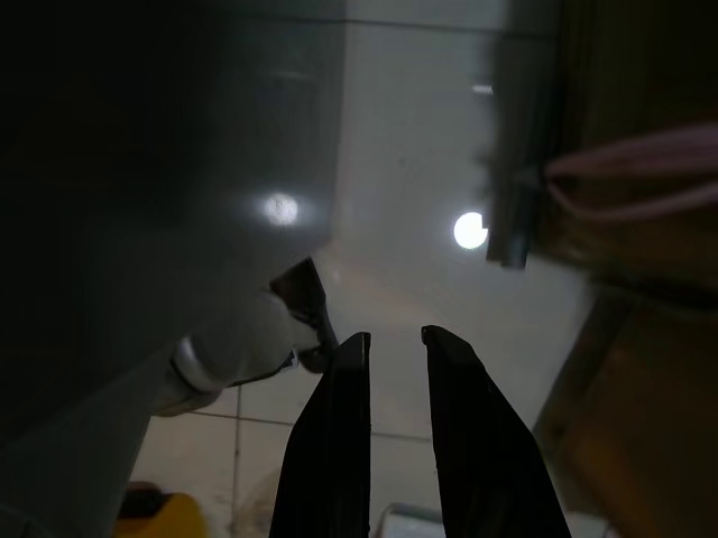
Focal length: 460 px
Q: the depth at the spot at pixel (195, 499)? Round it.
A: The distance from the camera to the spot at pixel (195, 499) is 71 cm.
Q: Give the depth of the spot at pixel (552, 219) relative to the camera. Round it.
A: Measured from the camera, the spot at pixel (552, 219) is 49 cm away.
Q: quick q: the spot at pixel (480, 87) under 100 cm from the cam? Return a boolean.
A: true
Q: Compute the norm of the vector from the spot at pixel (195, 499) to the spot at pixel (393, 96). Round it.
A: The distance separating the spot at pixel (195, 499) and the spot at pixel (393, 96) is roughly 68 cm.
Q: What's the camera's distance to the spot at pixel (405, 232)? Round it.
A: The distance from the camera to the spot at pixel (405, 232) is 62 cm.
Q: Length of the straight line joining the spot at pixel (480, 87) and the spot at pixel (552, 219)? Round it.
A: The spot at pixel (480, 87) and the spot at pixel (552, 219) are 21 cm apart.
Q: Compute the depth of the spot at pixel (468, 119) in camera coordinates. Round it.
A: Along the camera's viewing axis, the spot at pixel (468, 119) is 60 cm out.
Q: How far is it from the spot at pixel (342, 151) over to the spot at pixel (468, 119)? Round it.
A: Measured point to point, the spot at pixel (342, 151) and the spot at pixel (468, 119) are 17 cm apart.
